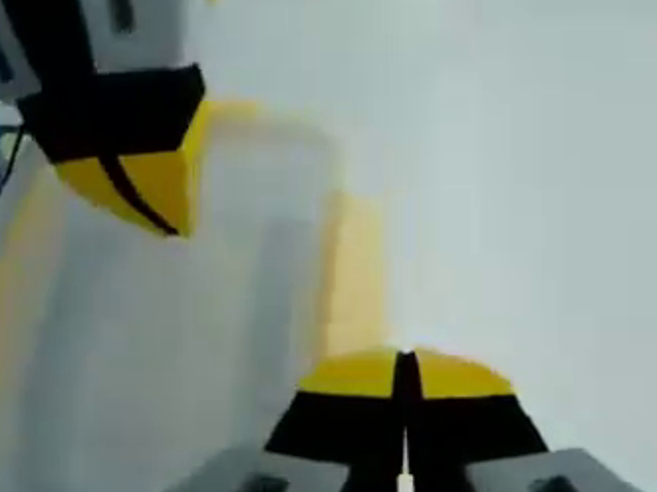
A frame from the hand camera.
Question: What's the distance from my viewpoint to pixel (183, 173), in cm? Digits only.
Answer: 10.2

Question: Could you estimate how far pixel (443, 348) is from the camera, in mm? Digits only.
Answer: 200

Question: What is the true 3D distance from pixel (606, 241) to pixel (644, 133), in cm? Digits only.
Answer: 15.1

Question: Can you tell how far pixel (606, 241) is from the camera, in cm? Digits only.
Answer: 23.0

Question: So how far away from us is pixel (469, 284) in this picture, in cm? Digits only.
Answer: 21.8

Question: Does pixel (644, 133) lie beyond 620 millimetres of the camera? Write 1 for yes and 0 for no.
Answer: 0

